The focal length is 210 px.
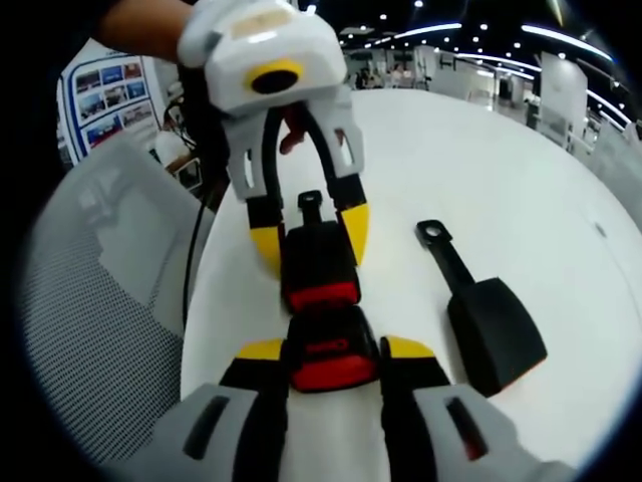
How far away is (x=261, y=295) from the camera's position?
162mm

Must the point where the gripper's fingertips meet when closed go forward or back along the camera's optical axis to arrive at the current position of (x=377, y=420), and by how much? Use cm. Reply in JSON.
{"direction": "back", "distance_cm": 3.7}

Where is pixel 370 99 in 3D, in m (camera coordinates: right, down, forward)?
(0.192, -0.662, 0.779)

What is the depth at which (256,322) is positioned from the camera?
0.14 metres

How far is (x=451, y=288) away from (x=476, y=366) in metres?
0.07

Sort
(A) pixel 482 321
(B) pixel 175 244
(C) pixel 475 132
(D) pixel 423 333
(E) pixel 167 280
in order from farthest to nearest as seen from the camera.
(C) pixel 475 132
(B) pixel 175 244
(E) pixel 167 280
(D) pixel 423 333
(A) pixel 482 321

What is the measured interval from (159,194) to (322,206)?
0.20m

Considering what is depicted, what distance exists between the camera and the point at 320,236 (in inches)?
6.35

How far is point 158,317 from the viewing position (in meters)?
0.14

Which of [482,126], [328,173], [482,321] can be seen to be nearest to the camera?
[482,321]

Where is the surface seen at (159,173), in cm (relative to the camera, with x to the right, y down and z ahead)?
(-21.4, -9.3, 19.5)

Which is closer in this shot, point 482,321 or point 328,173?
point 482,321

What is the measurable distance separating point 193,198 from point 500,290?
34.0cm

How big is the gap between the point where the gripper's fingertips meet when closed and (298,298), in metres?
0.04

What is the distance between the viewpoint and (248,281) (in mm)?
174

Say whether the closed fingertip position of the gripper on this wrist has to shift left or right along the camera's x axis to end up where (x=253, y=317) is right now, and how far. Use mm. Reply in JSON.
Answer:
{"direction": "left", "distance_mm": 61}

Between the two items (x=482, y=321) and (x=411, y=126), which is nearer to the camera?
(x=482, y=321)

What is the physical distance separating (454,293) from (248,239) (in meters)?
0.20

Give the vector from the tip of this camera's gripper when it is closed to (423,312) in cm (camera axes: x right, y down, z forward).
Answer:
(6.2, -1.6, 0.6)

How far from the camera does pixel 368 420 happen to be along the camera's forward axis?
0.09 m

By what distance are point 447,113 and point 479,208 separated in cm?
59.0

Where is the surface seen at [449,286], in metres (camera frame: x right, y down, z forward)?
(0.092, 0.030, 0.140)

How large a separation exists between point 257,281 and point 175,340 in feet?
0.33

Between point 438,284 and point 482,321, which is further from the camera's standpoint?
point 438,284

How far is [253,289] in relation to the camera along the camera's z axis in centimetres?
16.7

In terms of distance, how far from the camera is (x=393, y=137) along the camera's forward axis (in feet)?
1.22

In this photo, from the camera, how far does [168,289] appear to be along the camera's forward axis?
0.537 feet
